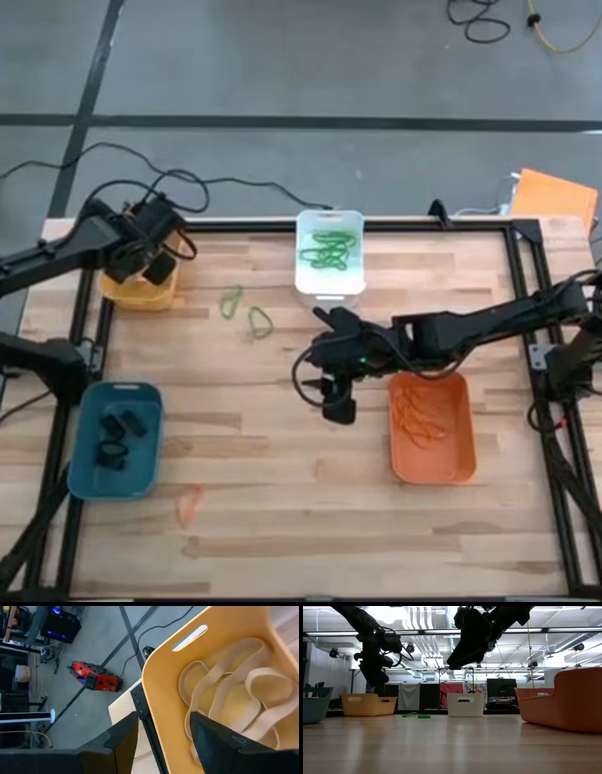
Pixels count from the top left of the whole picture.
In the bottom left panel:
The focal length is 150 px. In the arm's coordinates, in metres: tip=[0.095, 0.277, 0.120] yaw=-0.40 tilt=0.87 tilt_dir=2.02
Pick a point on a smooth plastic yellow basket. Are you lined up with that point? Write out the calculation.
Smooth plastic yellow basket: pixel (163, 694)
Where the gripper would land if lowered vertically: (216, 717)
Error right in the picture ≈ -0.053 m
Error up in the picture ≈ 0.031 m
Picture right, in the arm's axes = (cos(yaw), sin(yaw)) = (cos(-0.40), sin(-0.40)) = (0.921, -0.389)
Picture up, in the arm's axes = (-sin(yaw), cos(yaw)) = (0.389, 0.921)
Move = error right × picture right + error up × picture up = -0.053 × (0.921, -0.389) + 0.031 × (0.389, 0.921) = (-0.037, 0.049) m
New position = tip + move = (0.095, 0.277) + (-0.037, 0.049) = (0.058, 0.326) m
Length of the move = √((-0.037)² + 0.049²) = 0.061 m
Lined up (within 0.02 m)? 0.061 ≥ 0.02, so no
